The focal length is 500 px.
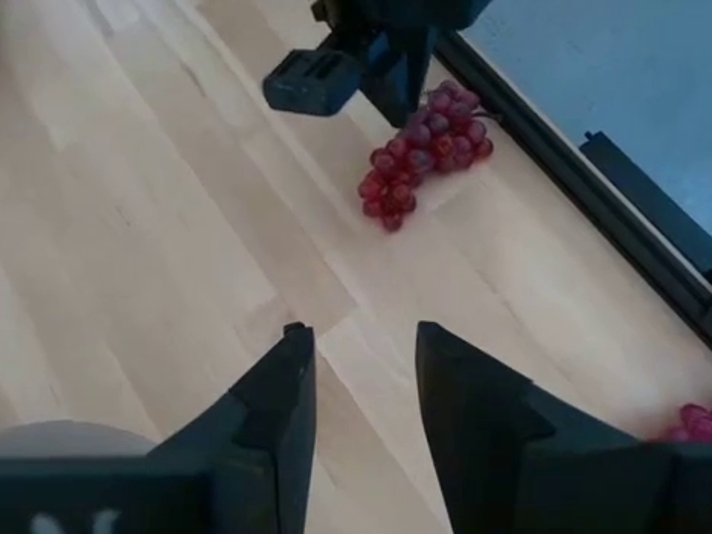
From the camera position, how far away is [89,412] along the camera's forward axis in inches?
15.02

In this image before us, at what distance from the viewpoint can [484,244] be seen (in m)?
0.416

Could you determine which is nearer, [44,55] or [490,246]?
[490,246]

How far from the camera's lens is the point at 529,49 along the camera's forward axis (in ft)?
4.578

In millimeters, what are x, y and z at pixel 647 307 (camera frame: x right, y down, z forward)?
(226, 31, 402)

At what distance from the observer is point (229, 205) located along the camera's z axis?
42.6 centimetres

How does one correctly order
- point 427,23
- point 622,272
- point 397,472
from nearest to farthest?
1. point 427,23
2. point 397,472
3. point 622,272

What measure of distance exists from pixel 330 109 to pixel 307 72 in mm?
27

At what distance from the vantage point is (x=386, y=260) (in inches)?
16.29

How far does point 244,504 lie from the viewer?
1.62 inches

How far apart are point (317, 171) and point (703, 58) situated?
56.10 inches

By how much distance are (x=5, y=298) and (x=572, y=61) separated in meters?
1.450

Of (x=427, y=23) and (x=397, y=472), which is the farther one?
(x=397, y=472)

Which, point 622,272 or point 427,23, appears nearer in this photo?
point 427,23

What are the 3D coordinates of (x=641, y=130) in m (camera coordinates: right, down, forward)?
(0.734, -0.354, 1.329)

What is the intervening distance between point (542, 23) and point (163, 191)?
1353mm

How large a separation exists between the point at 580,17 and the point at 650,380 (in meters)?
1.355

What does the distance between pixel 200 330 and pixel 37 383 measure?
0.144 m

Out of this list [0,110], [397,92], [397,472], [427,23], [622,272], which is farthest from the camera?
[0,110]

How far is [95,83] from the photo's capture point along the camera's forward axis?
45.7 centimetres

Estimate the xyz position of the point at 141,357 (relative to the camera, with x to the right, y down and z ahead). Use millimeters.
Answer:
(-178, 75, 393)

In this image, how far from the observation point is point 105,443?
1.232ft

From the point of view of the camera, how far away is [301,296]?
40.6 cm
